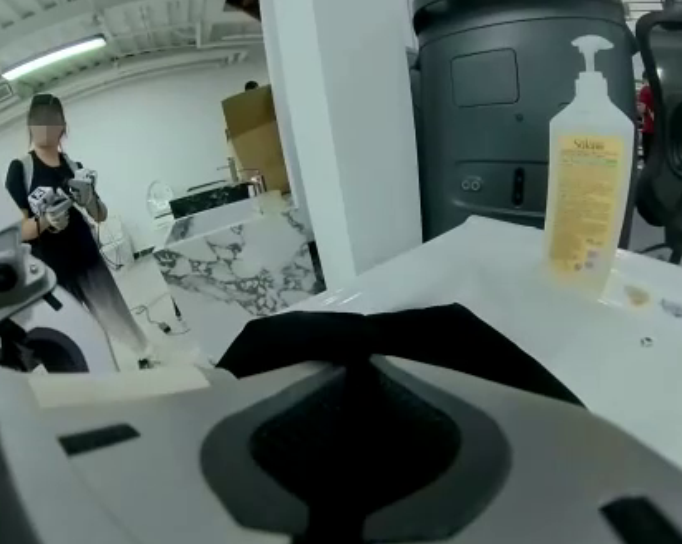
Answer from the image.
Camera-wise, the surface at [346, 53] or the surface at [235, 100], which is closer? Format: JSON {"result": "surface at [346, 53]"}
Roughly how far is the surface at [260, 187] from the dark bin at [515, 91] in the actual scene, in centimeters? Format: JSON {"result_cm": 88.5}
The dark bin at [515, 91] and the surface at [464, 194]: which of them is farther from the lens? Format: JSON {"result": "surface at [464, 194]"}
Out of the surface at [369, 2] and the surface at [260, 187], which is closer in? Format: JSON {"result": "surface at [369, 2]"}
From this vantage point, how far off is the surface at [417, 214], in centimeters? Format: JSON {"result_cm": 65.6}
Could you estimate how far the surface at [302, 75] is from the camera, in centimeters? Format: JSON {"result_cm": 46.2}
